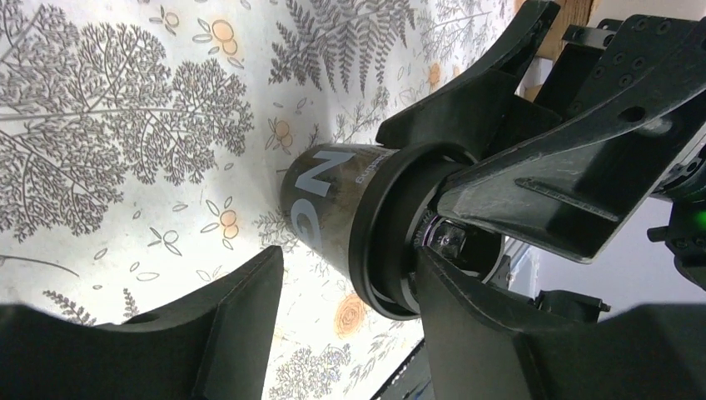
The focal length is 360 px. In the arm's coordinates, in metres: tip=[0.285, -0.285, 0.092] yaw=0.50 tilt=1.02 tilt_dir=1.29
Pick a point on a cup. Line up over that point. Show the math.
Cup: pixel (329, 208)
Where the gripper would land: (349, 248)
Gap right in the picture ≈ 0.011 m, ignoring height (the point only appears left of the landing spot because of the viewpoint)
Gap up in the picture ≈ 0.011 m
Picture right, in the arm's axes = (cos(yaw), sin(yaw)) = (cos(0.50), sin(0.50)) = (0.878, 0.479)
Picture up, in the arm's axes = (-sin(yaw), cos(yaw)) = (-0.479, 0.878)
Move = gap right · picture right + gap up · picture up = 0.011 · (0.878, 0.479) + 0.011 · (-0.479, 0.878) = (0.004, 0.015) m
Goal = tip + move = (0.285, -0.285) + (0.004, 0.015) = (0.289, -0.270) m
Length of the move = √(0.004² + 0.015²) = 0.016 m
Lined up before moving (within 0.02 m)? 0.016 < 0.02, so yes
